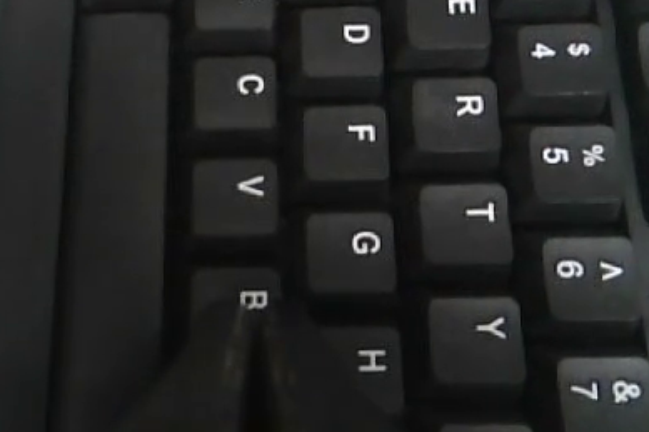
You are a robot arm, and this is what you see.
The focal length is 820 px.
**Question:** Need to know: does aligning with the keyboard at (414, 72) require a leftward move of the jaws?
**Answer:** No

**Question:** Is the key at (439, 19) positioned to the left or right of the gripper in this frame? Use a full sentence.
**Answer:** Compared with the jaws, the key at (439, 19) is off to the right.

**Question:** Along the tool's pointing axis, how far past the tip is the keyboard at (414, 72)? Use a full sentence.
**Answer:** To be level with the keyboard at (414, 72), the gripper must still advance 0.041 metres.

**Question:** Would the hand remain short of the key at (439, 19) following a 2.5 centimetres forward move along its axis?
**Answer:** Yes

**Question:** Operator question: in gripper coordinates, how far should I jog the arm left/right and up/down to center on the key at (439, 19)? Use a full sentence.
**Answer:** In the end effector's frame, pointing the fingers straight at the key at (439, 19) calls for a shift of 0.033 metres right and 0.048 metres up.

